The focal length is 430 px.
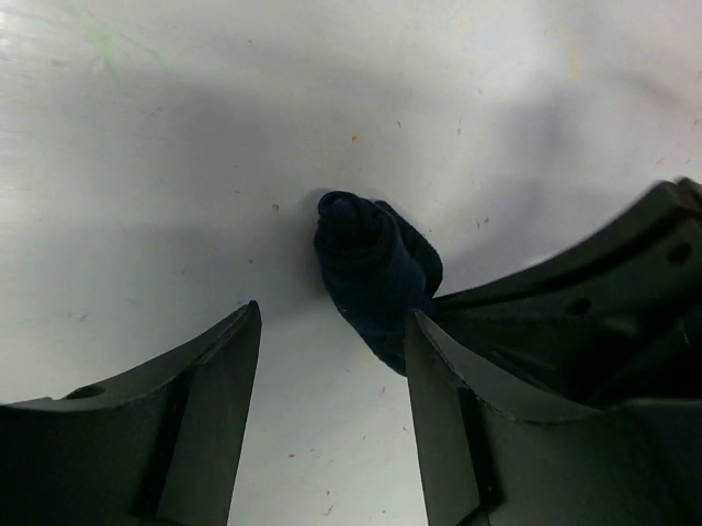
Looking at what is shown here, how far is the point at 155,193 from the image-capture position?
5.59 inches

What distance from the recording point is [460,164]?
0.210 m

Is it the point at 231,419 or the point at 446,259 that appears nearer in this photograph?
the point at 231,419

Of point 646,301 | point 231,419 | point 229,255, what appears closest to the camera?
point 231,419

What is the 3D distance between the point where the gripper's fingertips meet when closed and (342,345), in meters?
0.062

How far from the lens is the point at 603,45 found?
0.238 meters

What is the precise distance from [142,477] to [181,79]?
0.383ft

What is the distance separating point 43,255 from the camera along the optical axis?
0.131 metres

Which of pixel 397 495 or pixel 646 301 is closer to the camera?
pixel 646 301

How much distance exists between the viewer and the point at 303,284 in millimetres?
185

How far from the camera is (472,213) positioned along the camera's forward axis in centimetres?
22.6

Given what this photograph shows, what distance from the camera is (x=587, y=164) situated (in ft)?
0.875

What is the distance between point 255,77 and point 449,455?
131 millimetres

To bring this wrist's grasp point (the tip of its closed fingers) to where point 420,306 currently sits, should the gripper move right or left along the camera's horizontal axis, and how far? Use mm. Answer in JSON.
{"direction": "right", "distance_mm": 35}

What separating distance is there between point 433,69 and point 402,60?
18 mm

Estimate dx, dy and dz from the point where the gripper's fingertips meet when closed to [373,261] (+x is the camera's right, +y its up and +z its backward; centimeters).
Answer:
(1.5, 1.9, -0.5)

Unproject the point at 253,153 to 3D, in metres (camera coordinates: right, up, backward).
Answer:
(-0.035, 0.041, -0.155)

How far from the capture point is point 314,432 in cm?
21.7

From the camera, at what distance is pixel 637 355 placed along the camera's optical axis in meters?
0.143

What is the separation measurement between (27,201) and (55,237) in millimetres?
13

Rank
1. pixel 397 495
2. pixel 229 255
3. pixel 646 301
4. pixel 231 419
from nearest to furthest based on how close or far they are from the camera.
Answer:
pixel 231 419, pixel 646 301, pixel 229 255, pixel 397 495

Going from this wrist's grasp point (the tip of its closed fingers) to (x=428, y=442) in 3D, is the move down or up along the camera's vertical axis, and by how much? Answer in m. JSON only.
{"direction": "down", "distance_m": 0.026}

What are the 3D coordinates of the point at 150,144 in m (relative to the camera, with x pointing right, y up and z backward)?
(-0.064, 0.039, -0.137)

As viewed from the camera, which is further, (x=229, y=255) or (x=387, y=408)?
(x=387, y=408)

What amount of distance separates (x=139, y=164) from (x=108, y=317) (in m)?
0.053

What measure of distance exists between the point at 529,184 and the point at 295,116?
0.148m

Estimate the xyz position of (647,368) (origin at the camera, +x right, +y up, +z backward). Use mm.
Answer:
(101, -35, -144)
